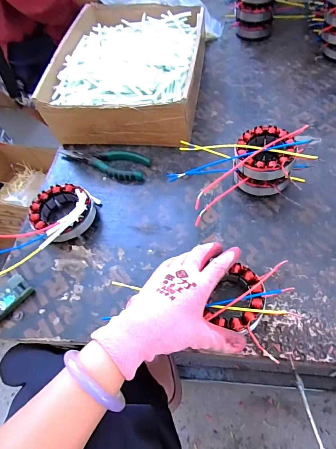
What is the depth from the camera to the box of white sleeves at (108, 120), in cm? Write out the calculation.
Edges: (35, 89), (199, 88)
Physical size across the view: about 30.8 cm
Apparent size = sqrt((199 - 35)^2 + (89 - 88)^2) = 164 px
Focal length: about 310 px
Depth = focal length * physical size / apparent size = 310 * 30.8 / 164 = 58.2 cm
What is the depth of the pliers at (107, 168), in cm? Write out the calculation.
Edges: (59, 153), (150, 166)
Physical size across the view: about 15.3 cm
Apparent size = sqrt((150 - 59)^2 + (166 - 153)^2) = 92 px
Depth = focal length * physical size / apparent size = 310 * 15.3 / 92 = 51.6 cm
